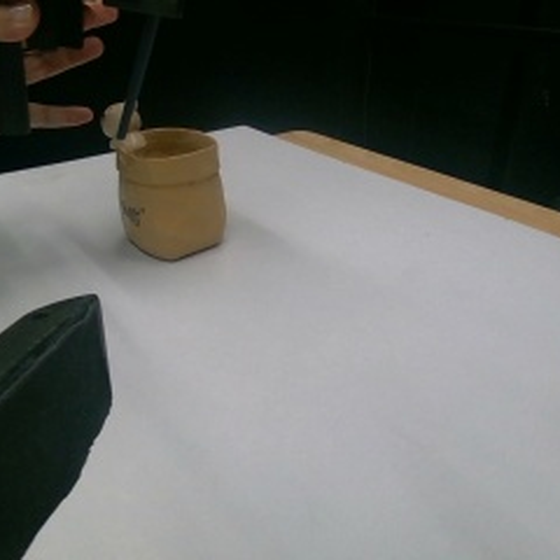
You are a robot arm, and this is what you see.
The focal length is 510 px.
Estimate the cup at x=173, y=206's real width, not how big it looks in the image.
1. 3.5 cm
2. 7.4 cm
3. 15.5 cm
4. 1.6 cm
2
